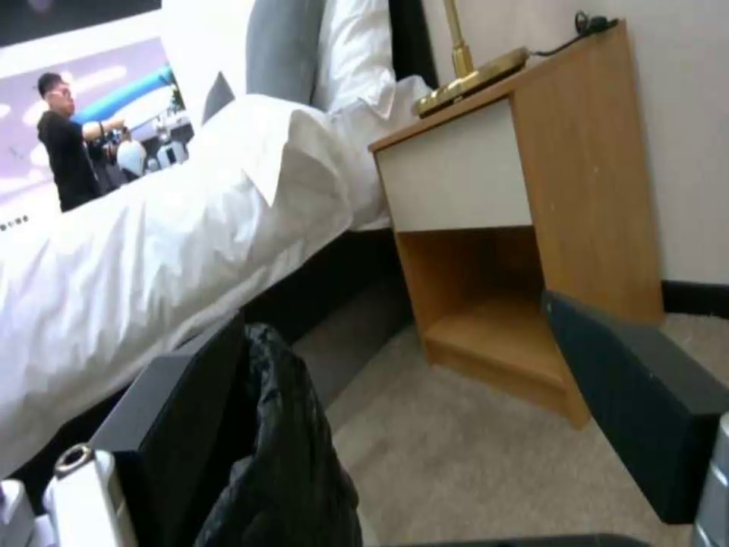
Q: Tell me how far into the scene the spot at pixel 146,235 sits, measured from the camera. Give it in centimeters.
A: The depth is 67.0 centimeters.
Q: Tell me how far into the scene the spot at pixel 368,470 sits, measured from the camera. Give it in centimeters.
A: The depth is 73.5 centimeters.
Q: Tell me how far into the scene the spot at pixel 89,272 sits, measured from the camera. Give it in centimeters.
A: The depth is 62.9 centimeters.
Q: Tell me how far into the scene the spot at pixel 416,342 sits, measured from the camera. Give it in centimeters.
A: The depth is 106.2 centimeters.
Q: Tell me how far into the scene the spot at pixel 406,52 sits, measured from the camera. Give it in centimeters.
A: The depth is 103.5 centimeters.
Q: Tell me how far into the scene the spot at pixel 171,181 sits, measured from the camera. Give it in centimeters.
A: The depth is 71.5 centimeters.
